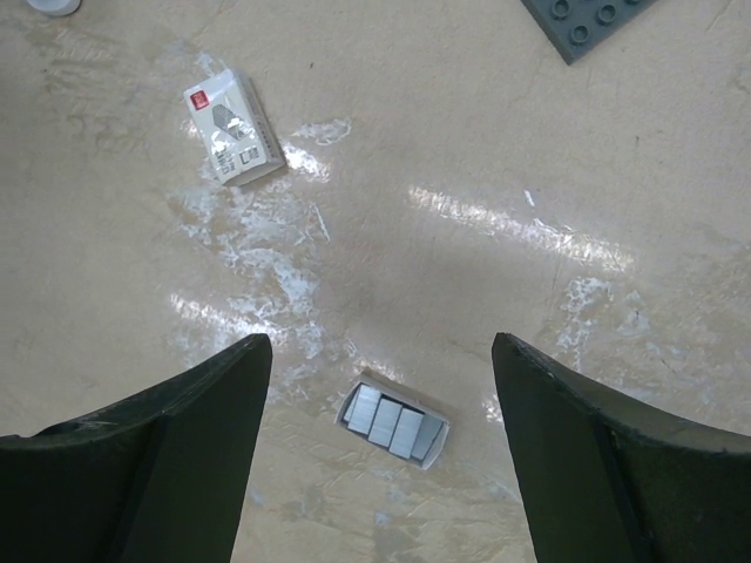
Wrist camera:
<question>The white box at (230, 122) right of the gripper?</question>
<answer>No.</answer>
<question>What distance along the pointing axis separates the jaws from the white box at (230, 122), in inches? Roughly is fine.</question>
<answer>6 in.</answer>
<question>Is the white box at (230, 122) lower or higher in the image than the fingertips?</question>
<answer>Higher.</answer>
